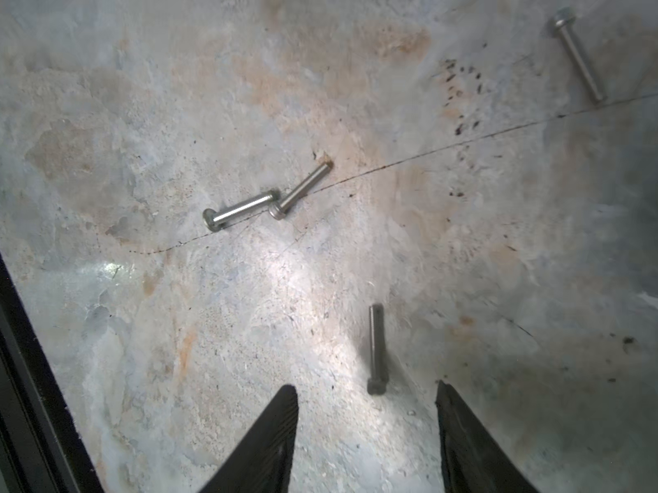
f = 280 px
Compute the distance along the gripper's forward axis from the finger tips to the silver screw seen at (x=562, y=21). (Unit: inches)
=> About 3.1 in.
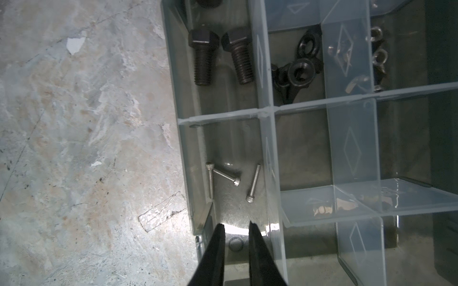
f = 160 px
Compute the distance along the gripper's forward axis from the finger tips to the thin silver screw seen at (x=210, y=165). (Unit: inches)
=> About 2.7 in.
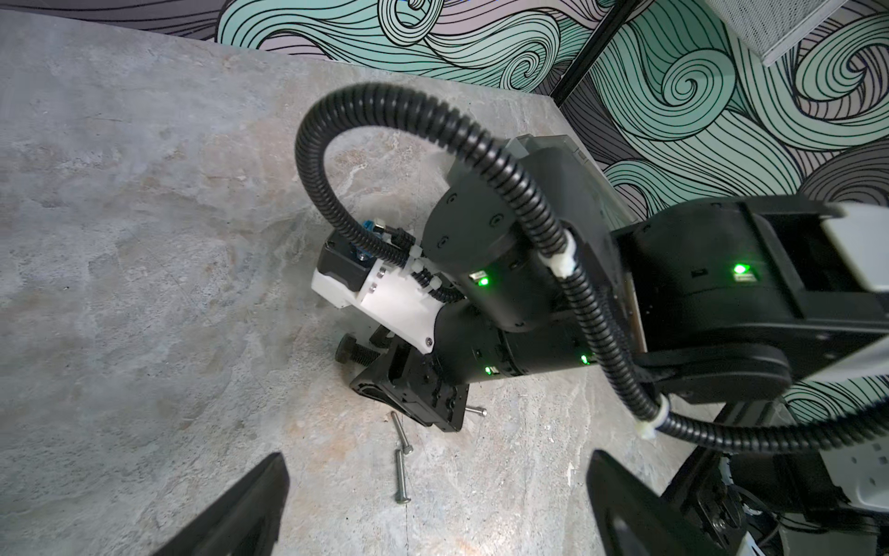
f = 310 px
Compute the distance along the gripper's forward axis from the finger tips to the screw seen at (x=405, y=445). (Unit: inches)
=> About 5.0 in.
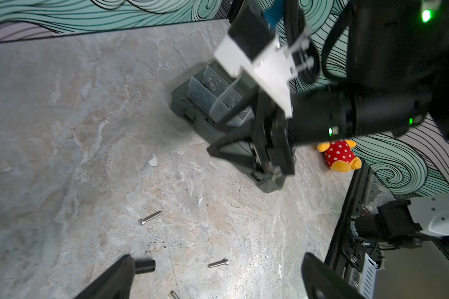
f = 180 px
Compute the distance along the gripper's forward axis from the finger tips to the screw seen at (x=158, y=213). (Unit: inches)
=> About 6.4 in.
